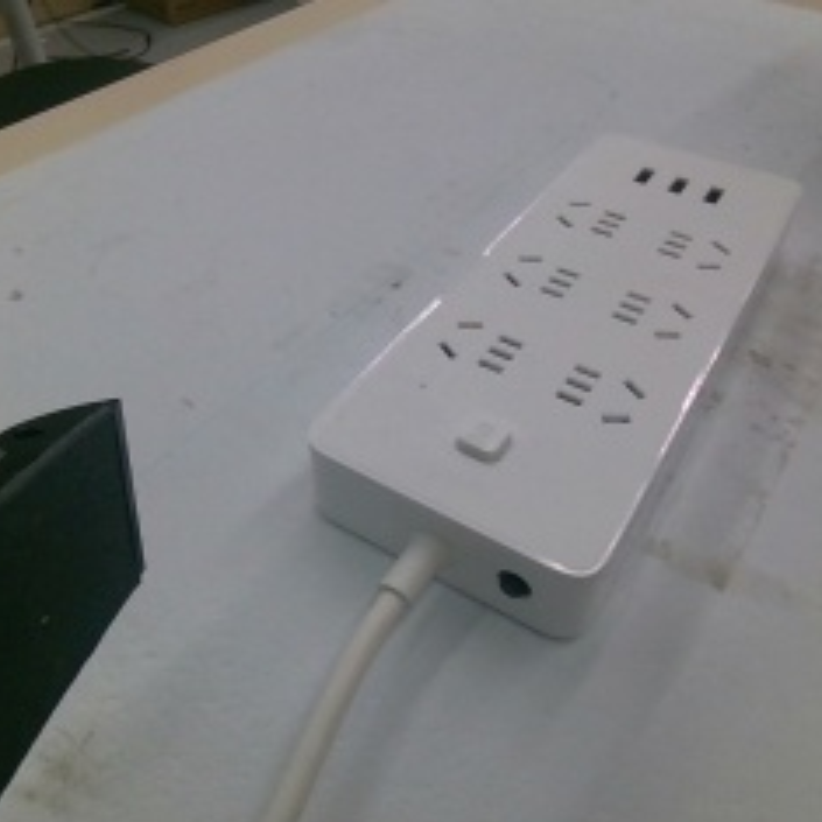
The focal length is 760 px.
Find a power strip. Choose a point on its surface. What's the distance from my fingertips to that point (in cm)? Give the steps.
Where the fingertips would meet: at (488, 470), depth: about 11.4 cm
Power strip: at (498, 438), depth: about 20.1 cm
Forward = object depth - fingertip depth = 20.1 - 11.4 = 8.7 cm
Right of the fingertips: about 1.0 cm
Down from the fingertips: about -0.2 cm
Distance = sqrt(forward^2 + right^2 + down^2) = sqrt(8.7^2 + 1.0^2 + (-0.2)^2) = 8.8 cm
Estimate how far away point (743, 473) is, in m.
0.233
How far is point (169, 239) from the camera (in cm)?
32.3
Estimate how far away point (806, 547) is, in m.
0.214
